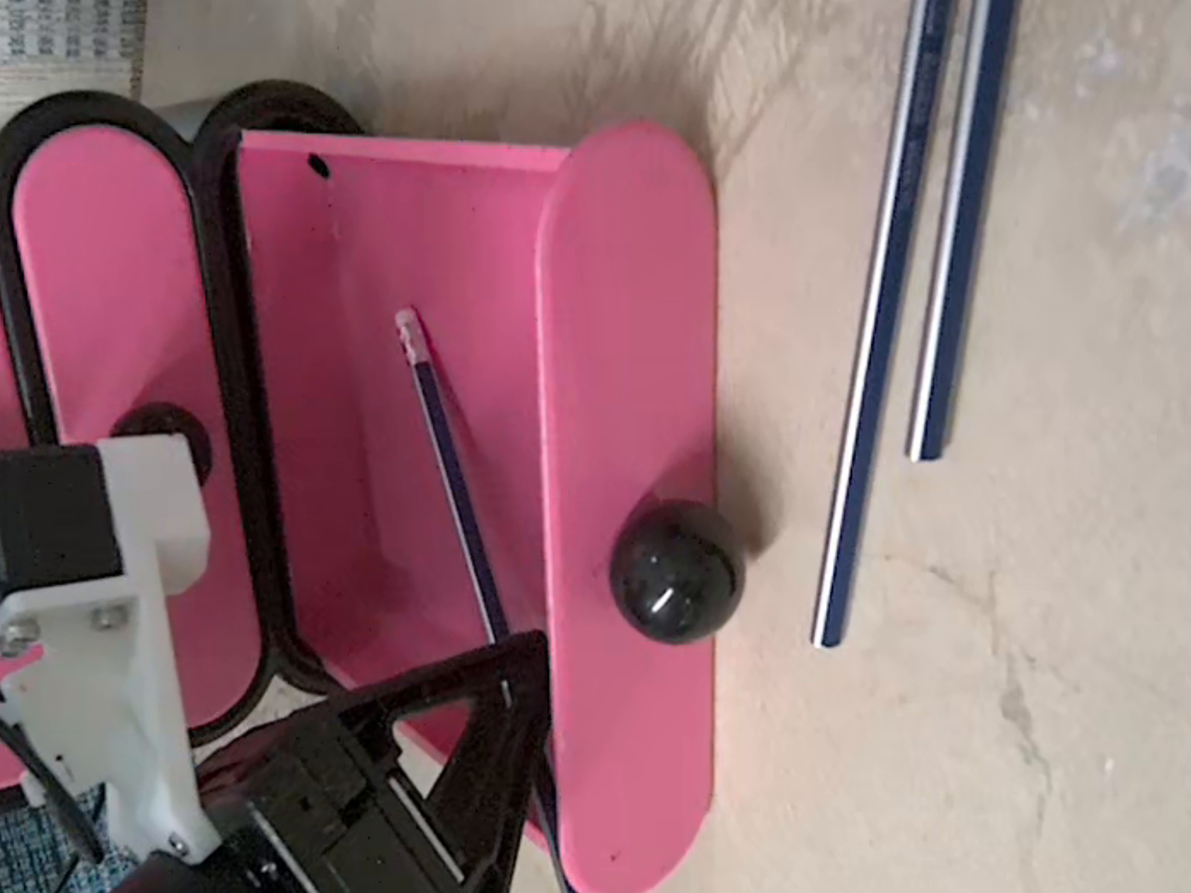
Input: What's the shiny black ball knob at (683, 555)'s width?
Output: I'd say 3 cm.
Input: distance from camera to the shiny black ball knob at (683, 555)?
Output: Roughly 25 cm from the viewpoint.
